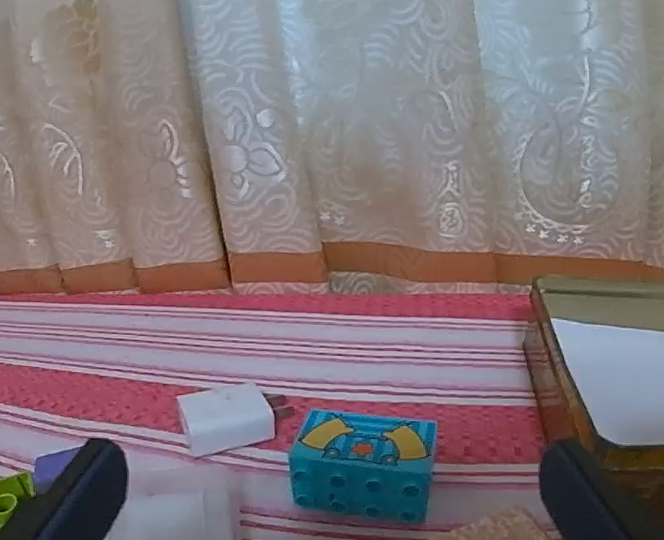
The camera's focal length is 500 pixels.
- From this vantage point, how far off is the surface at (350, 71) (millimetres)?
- 401 millimetres
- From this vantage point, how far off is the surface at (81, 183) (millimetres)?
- 437 millimetres
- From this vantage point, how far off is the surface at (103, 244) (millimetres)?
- 460 millimetres
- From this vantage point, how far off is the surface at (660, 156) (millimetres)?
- 389 millimetres
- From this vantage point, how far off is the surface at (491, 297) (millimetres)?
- 433 millimetres
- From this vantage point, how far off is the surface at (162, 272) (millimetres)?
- 459 millimetres
